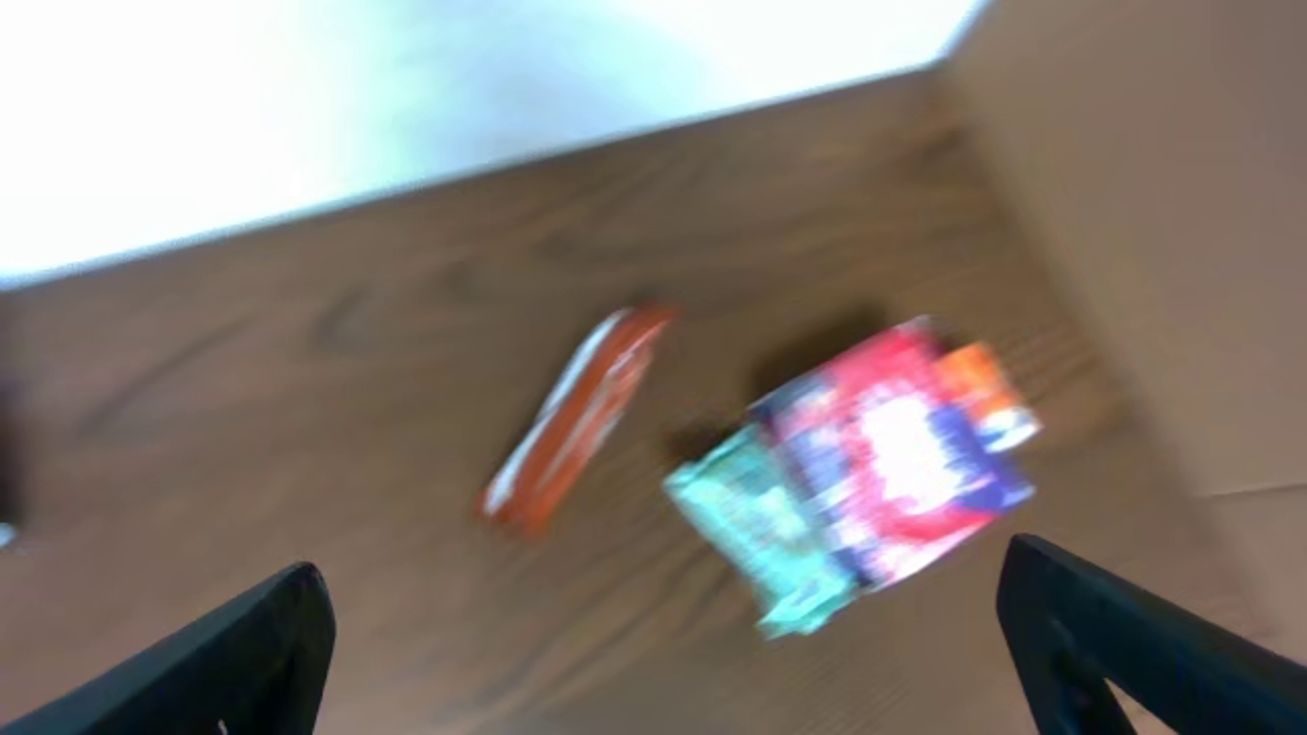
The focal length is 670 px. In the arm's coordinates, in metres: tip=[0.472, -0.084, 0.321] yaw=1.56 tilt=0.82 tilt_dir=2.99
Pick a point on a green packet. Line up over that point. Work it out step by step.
Green packet: pixel (738, 501)
Going straight down, the gripper lands at: (565, 621)
Offset right in the picture ≈ 0.098 m
Offset up in the picture ≈ 0.069 m
Picture right, in the arm's axes = (cos(yaw), sin(yaw)) = (cos(1.56), sin(1.56)) = (0.011, 1.000)
Picture up, in the arm's axes = (-sin(yaw), cos(yaw)) = (-1.000, 0.011)
Move = offset right · picture right + offset up · picture up = 0.098 · (0.011, 1.000) + 0.069 · (-1.000, 0.011) = (-0.068, 0.099) m
Goal = tip + move = (0.472, -0.084) + (-0.068, 0.099) = (0.404, 0.015) m
Distance to move = √((-0.068)² + 0.099²) = 0.120 m
Already lined up (within 0.02 m)? 0.120 ≥ 0.02, so no
